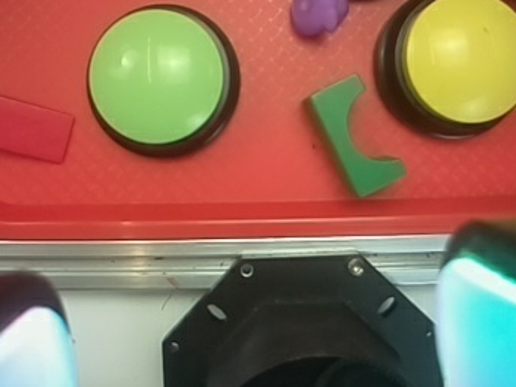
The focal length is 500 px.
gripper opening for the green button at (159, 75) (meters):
0.078
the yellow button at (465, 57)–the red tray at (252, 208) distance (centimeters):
14.1
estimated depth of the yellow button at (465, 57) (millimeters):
251
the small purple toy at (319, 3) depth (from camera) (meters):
0.261
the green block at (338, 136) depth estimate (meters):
0.259
